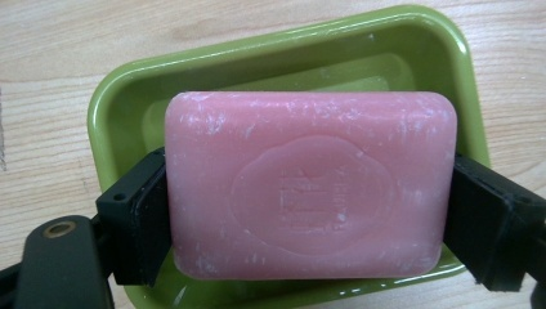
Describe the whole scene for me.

A pink bar of soap with an embossed oval mark is held between two black gripper jaws, seen from above. Beneath it is a green tray with rounded corners, resting on a light wood-grain surface.

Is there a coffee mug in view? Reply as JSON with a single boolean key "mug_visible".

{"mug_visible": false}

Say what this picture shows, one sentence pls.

A black two-jaw gripper has a pink soap bar between its fingers, above a green dish on a wood-grain surface.

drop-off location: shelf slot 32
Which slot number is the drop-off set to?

Slot 32

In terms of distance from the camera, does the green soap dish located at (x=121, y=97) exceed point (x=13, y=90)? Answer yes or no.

no

